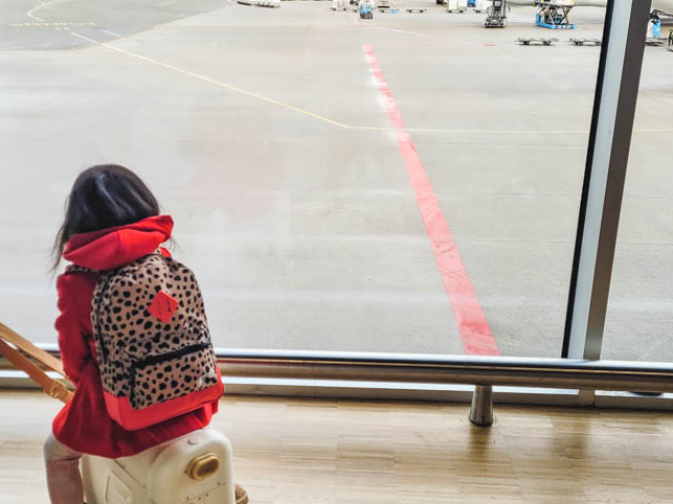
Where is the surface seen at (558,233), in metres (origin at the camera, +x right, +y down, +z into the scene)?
(1.26, -0.10, 3.92)

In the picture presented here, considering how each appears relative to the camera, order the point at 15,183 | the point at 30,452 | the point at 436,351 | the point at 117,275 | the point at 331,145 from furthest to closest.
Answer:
the point at 331,145
the point at 15,183
the point at 436,351
the point at 30,452
the point at 117,275

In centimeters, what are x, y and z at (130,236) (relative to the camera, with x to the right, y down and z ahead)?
(-43, -3, 137)

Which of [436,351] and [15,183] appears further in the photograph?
[15,183]

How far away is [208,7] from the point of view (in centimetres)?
494

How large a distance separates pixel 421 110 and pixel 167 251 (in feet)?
12.3

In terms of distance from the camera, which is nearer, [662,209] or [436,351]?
[436,351]

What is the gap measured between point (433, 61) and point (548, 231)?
106 inches

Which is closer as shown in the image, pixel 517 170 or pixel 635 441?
pixel 635 441

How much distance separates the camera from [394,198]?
4.07m

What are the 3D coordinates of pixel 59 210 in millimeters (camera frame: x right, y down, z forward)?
(-1516, -226, 3599)

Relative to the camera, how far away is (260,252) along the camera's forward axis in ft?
11.4

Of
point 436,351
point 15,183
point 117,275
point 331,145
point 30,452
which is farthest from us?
point 331,145

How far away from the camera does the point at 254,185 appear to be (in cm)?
389

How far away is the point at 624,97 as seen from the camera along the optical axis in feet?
7.56

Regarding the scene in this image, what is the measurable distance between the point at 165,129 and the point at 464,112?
7.41ft

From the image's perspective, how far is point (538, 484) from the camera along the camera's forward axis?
2.24 m

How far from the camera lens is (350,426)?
8.27ft

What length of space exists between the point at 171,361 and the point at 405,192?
2.88 metres

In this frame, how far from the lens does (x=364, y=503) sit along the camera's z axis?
2.10m

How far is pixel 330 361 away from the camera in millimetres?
2453

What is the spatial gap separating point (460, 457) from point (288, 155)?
2382 mm

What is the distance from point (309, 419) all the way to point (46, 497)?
955 millimetres
